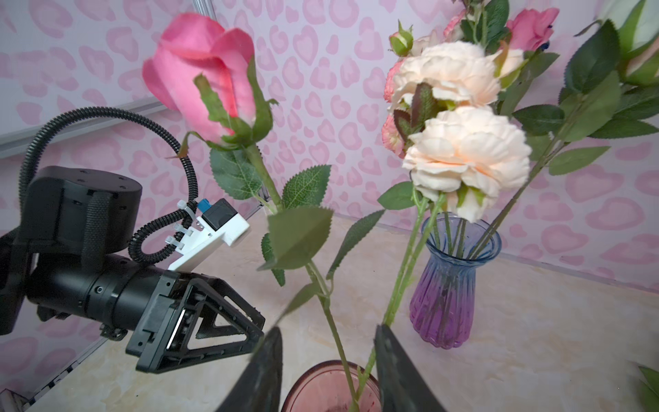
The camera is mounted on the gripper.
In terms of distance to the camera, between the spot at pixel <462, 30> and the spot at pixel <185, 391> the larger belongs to the spot at pixel <185, 391>.
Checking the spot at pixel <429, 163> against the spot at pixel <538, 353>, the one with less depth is the spot at pixel <429, 163>.
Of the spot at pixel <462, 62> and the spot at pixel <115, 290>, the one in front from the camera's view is the spot at pixel <462, 62>.
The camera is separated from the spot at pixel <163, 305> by 0.19 meters.
